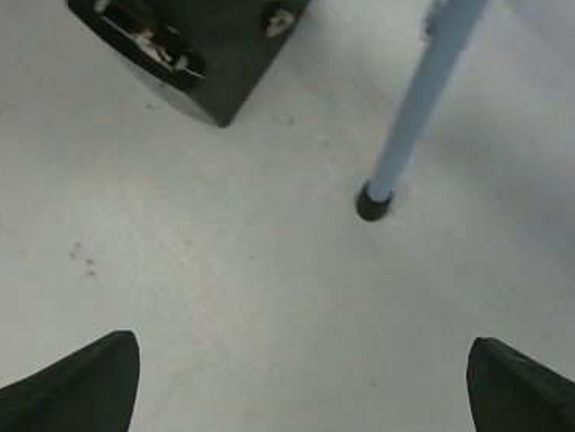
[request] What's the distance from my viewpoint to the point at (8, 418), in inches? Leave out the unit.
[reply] 3.5
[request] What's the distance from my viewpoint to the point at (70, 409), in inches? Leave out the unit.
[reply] 4.2
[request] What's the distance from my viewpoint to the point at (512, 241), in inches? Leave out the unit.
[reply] 13.7
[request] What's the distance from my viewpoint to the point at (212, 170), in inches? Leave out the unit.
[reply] 14.6
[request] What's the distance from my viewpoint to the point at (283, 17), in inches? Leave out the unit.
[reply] 13.3
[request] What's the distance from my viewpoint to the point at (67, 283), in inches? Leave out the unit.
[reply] 15.2
